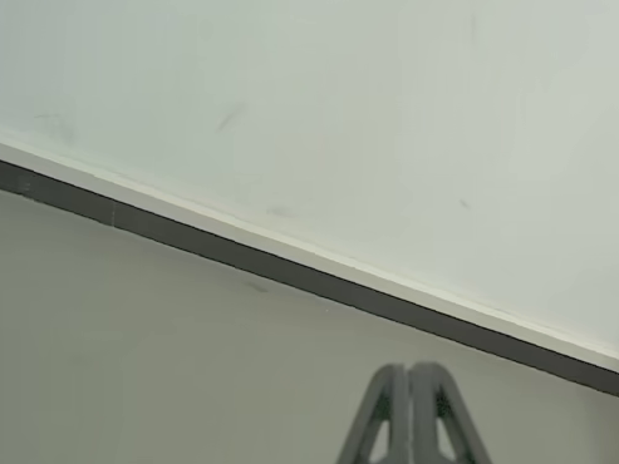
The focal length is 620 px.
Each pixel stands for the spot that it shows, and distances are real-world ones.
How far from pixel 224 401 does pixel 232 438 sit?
45 millimetres

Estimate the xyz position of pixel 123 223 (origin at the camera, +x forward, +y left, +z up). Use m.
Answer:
(0.806, 0.225, 0.007)

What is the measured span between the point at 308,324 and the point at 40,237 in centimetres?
32.5

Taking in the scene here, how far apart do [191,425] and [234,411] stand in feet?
0.158

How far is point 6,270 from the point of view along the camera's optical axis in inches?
27.79

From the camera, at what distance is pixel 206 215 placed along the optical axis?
778 mm

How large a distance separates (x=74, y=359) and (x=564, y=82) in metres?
0.571

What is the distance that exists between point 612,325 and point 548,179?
9.82 inches

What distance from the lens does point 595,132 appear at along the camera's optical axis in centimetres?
65.3

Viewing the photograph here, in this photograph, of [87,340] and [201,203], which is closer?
[87,340]

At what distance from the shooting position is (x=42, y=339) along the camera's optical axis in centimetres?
64.5

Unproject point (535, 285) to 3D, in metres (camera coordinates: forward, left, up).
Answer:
(0.770, -0.293, -0.067)

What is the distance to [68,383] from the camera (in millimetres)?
613

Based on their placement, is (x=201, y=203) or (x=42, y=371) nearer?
(x=42, y=371)

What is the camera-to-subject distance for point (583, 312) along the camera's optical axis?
780mm

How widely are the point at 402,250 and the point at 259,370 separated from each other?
0.233 meters

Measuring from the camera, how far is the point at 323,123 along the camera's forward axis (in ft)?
2.302

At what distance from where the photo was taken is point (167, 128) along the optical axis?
73.3cm

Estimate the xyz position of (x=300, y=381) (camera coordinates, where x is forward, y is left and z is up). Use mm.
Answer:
(697, 10, -172)

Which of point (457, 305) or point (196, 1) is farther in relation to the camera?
point (457, 305)

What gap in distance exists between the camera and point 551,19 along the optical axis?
0.605m
